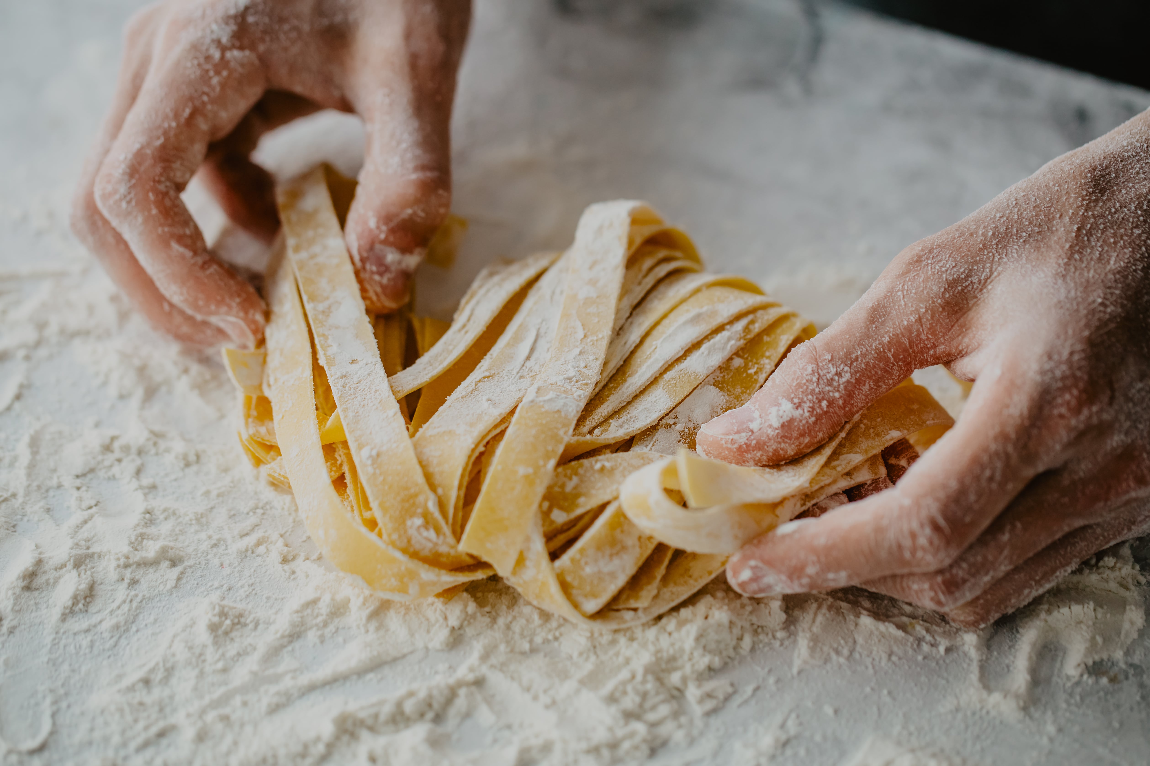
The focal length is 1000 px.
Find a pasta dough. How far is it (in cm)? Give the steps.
Pixel: (535, 415)
Endpoints: (236, 380), (926, 443)
Size in pixels = √((926 − 236)² + (443 − 380)²) = 693 px
Physical size ≈ 18.5 cm
Depth = focal length × physical size ÷ size in pixels = 1000 × 18.5 ÷ 693 = 26.7 cm
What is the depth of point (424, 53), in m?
0.33
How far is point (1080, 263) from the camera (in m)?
0.24
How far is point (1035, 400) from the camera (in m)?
0.22
